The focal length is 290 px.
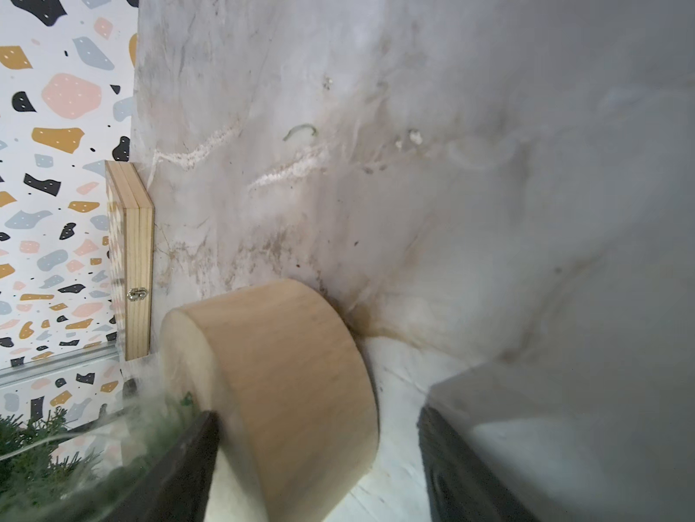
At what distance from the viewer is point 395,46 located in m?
0.093

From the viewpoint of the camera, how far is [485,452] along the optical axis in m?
0.088

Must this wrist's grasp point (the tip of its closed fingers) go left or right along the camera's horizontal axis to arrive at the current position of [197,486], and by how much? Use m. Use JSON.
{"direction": "left", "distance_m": 0.032}

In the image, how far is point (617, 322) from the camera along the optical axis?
0.067m

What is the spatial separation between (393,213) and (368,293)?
2.9 centimetres

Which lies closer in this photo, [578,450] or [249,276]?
[578,450]

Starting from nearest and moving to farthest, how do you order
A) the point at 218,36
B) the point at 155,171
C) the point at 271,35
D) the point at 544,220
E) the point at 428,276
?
the point at 544,220
the point at 428,276
the point at 271,35
the point at 218,36
the point at 155,171

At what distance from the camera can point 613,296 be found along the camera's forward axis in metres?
0.067

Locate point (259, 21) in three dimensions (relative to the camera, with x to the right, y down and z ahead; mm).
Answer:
(-44, -110, 140)

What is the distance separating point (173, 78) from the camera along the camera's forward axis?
0.753 feet

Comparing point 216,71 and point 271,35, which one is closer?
point 271,35

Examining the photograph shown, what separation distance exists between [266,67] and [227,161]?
0.061 m

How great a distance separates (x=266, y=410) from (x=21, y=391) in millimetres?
994

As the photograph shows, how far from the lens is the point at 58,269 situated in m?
0.510

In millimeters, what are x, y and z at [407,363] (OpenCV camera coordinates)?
(20, 33, 103)

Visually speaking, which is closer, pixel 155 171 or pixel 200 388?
pixel 200 388

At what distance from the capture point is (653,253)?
6.2cm

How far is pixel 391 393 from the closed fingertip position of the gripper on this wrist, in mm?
28

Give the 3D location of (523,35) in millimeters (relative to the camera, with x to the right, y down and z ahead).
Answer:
(40, -49, 72)

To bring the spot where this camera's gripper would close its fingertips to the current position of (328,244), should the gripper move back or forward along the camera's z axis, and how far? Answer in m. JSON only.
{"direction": "forward", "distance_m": 0.029}

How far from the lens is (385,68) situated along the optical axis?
96mm

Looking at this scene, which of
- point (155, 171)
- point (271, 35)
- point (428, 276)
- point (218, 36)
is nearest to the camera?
point (428, 276)

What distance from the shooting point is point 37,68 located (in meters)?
0.300

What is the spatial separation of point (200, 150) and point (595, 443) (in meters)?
0.241

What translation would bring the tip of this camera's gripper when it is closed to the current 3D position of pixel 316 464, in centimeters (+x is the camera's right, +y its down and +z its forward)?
(-0.1, 0.8, -0.6)

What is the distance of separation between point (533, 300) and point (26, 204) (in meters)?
0.632

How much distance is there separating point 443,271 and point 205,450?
3.35 inches
